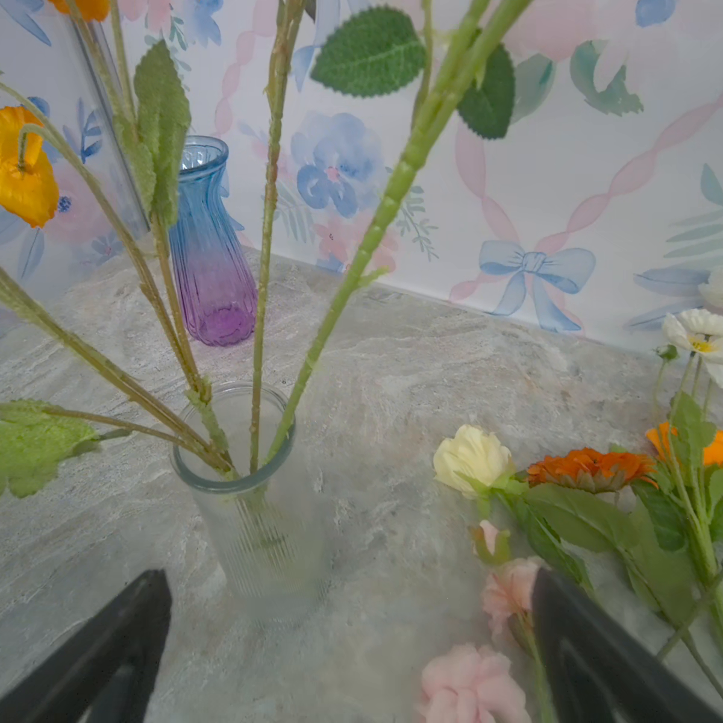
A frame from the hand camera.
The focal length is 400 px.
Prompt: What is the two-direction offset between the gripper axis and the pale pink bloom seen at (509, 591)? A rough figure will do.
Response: Right 12 cm, down 19 cm.

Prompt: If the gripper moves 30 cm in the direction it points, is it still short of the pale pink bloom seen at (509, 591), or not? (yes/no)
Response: No.

